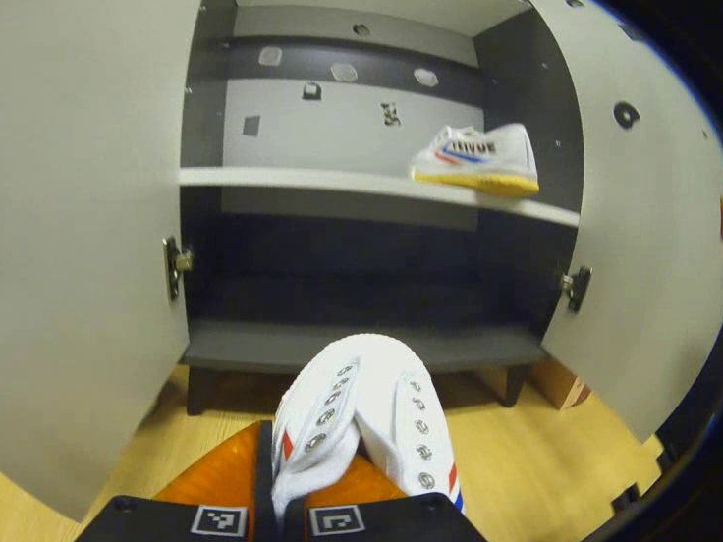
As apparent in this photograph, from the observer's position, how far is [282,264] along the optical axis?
17.16 inches

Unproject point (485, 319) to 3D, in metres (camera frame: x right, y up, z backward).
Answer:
(0.171, -0.071, -0.399)

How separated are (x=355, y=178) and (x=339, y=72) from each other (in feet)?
0.84

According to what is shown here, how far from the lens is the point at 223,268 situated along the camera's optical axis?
0.42 m

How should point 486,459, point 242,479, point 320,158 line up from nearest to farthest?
1. point 242,479
2. point 486,459
3. point 320,158

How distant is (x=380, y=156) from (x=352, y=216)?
103 mm

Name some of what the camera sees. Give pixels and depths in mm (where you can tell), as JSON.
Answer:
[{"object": "wood floor", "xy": [534, 470]}, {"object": "bottom shelf", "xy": [279, 348], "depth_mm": 289}, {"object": "cardboard box", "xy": [559, 382]}, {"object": "shoe cabinet", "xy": [358, 181]}, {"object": "white shoe", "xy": [478, 159]}]

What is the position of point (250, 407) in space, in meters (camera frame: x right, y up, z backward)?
(-0.122, -0.187, -0.324)

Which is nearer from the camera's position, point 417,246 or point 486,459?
point 486,459

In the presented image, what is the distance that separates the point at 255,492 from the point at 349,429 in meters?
0.04

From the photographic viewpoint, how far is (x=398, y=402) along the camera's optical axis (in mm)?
123

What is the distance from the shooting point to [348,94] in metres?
0.36

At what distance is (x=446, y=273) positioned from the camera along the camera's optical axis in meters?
0.50

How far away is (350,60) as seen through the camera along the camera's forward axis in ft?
1.11

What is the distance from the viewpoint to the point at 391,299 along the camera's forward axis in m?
0.42

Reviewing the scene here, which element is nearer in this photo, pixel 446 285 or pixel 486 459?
pixel 486 459

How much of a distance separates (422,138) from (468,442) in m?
0.44

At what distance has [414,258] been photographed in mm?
477
